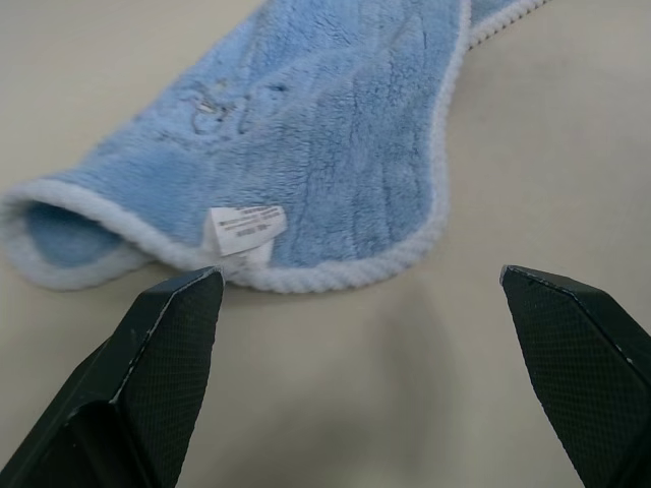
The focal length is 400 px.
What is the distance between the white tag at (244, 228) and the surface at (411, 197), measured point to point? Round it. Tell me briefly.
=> It comes to 6 centimetres.
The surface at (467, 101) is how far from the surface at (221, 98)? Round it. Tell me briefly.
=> About 11 centimetres apart.
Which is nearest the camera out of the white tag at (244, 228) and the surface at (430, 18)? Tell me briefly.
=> Looks like the white tag at (244, 228).
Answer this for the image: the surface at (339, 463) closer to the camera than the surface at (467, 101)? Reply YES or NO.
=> YES.
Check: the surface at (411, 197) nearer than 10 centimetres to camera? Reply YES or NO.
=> NO.
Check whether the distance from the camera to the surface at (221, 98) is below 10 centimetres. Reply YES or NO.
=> NO.
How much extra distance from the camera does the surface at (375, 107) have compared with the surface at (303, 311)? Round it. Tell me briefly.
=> Around 4 centimetres deeper.
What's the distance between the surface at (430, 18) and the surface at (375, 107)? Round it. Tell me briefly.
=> Straight line: 7 centimetres.
